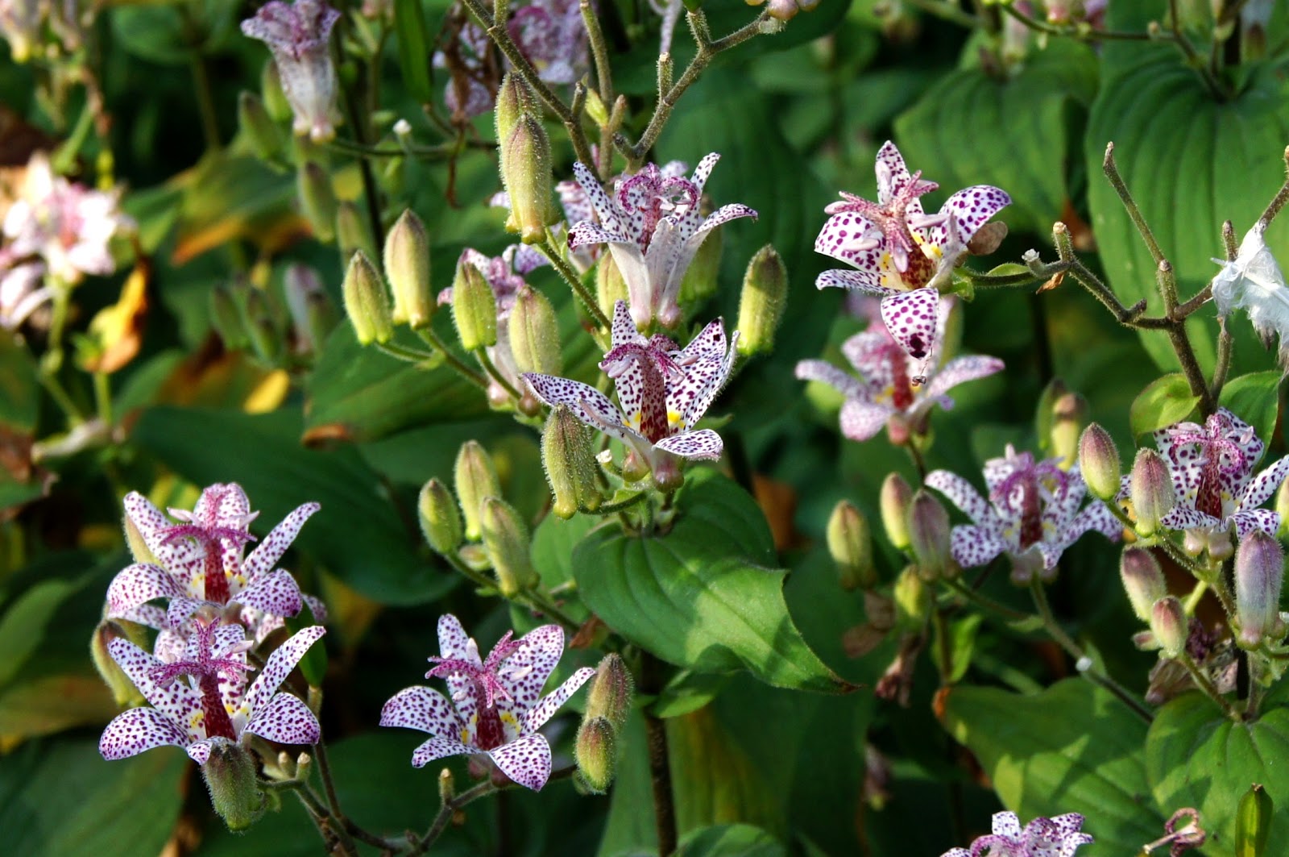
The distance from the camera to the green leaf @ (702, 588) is three hundred eleven millimetres.
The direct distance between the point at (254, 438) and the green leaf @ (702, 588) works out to one hundred fifty-three millimetres.
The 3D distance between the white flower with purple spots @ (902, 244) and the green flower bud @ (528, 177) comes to fifty-three millimetres.
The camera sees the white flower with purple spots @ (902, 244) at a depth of three hundred three millimetres.
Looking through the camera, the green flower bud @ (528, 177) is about three hundred seven millimetres away.
